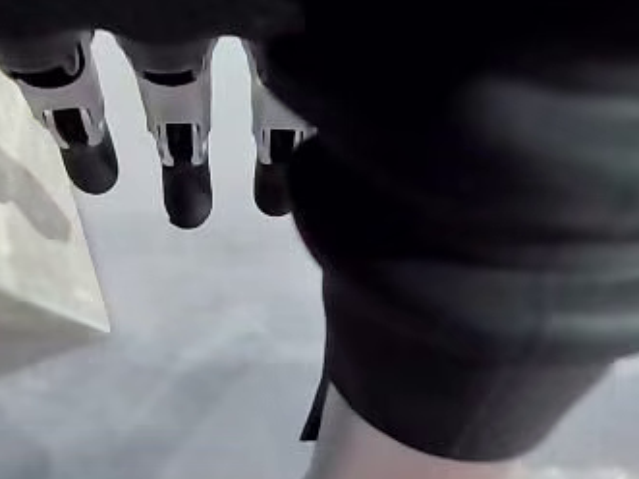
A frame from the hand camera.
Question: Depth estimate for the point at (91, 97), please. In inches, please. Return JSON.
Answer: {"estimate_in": 5.0}

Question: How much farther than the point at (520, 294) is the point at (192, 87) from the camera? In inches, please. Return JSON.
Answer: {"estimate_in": 2.5}

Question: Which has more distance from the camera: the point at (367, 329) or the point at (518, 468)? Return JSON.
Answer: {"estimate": "point at (518, 468)"}

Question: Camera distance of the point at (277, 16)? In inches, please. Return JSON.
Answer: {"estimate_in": 2.6}

